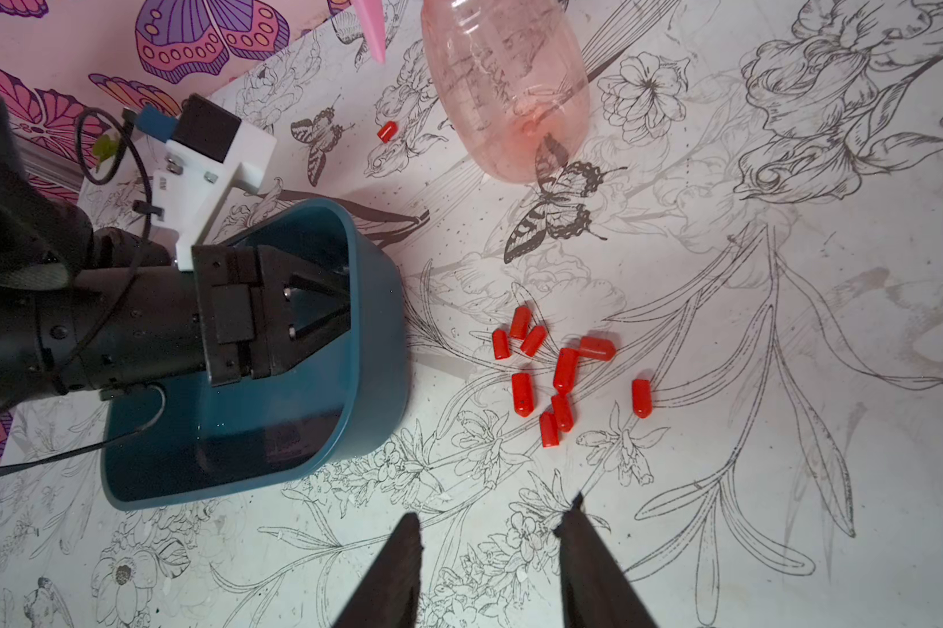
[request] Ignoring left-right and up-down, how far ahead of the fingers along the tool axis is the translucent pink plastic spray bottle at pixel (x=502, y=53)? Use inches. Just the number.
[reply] 6.3
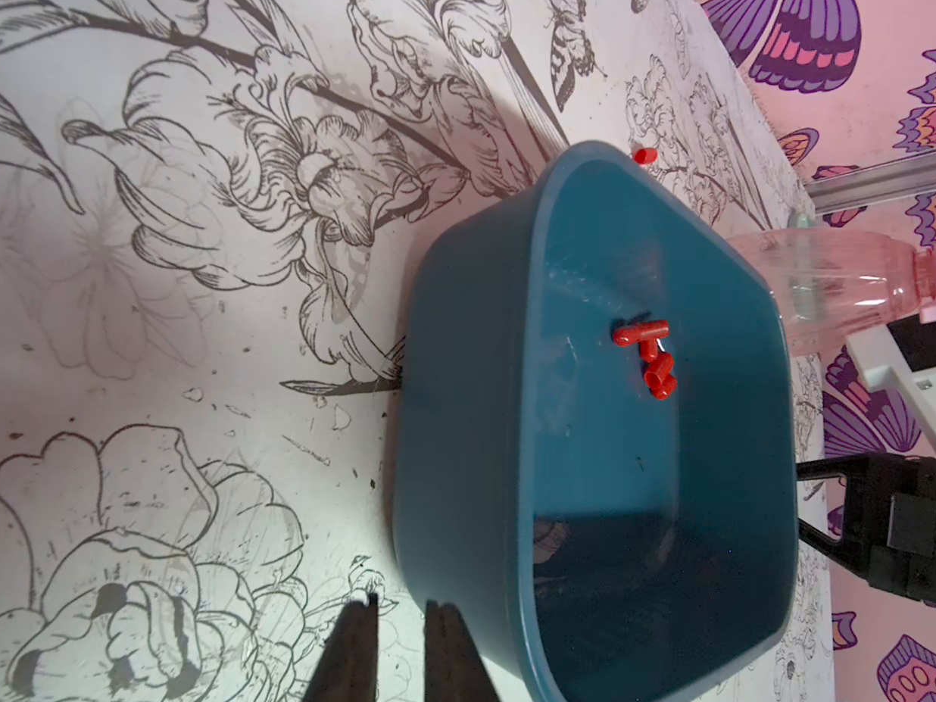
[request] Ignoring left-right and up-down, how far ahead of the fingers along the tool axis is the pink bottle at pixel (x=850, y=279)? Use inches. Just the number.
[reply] 9.1
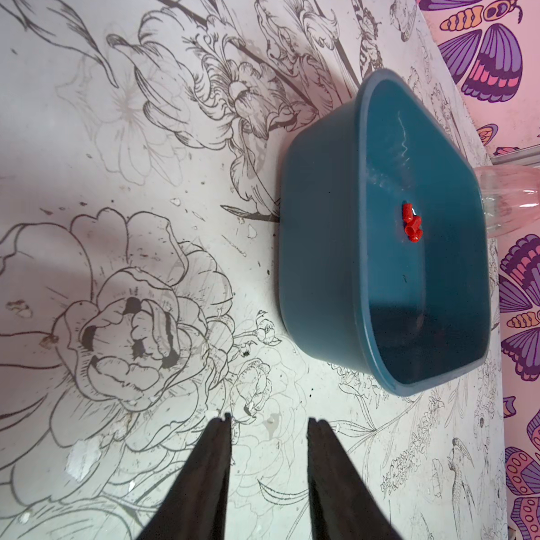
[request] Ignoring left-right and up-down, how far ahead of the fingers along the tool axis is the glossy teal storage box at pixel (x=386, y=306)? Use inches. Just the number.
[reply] 6.2
